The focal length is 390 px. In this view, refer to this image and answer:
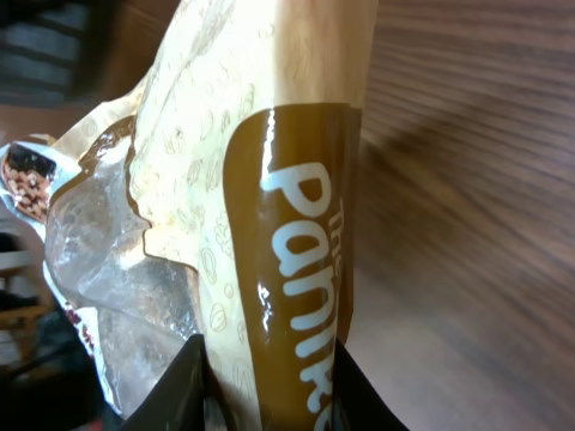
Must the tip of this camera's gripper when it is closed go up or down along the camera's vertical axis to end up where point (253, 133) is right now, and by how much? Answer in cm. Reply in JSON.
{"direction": "up", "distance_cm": 4.7}

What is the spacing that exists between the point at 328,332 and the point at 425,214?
198mm

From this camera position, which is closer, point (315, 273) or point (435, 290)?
point (315, 273)

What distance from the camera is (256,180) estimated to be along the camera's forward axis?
6.2cm

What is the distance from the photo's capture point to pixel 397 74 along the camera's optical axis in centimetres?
26.0

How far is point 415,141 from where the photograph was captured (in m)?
0.252

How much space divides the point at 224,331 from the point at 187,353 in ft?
0.044

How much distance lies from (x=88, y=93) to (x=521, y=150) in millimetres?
490

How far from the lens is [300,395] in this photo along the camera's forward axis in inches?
2.58

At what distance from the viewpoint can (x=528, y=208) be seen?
0.215m

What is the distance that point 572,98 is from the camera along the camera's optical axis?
8.10 inches

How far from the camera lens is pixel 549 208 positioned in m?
0.210

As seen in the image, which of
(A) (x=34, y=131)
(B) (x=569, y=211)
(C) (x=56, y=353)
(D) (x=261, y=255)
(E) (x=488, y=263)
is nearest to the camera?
(D) (x=261, y=255)

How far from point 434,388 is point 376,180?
136 mm

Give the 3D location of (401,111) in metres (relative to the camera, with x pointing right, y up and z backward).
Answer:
(0.075, 0.068, -0.258)

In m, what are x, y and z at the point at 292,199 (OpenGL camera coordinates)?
(0.001, 0.003, -0.061)

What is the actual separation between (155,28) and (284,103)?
42.8 centimetres

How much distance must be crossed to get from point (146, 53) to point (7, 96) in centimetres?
17.4

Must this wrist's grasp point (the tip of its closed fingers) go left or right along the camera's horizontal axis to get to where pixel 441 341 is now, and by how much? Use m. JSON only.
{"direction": "right", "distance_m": 0.098}

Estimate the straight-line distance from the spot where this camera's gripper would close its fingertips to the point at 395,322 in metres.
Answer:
0.182

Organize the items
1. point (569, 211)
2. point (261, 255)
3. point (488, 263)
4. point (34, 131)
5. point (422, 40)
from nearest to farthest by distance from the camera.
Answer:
1. point (261, 255)
2. point (569, 211)
3. point (488, 263)
4. point (422, 40)
5. point (34, 131)

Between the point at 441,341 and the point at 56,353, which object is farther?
the point at 56,353

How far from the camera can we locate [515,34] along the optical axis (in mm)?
221

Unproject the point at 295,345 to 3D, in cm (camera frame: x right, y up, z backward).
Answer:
(0.1, -2.1, -6.4)

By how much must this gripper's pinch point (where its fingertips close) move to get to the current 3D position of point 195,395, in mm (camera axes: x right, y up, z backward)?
(-11, 4, 29)

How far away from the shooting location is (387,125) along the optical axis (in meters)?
0.263
